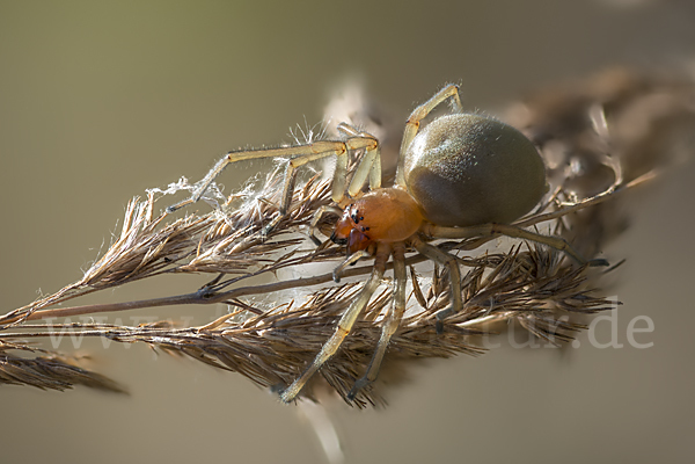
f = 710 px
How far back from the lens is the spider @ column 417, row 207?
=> 0.049 m
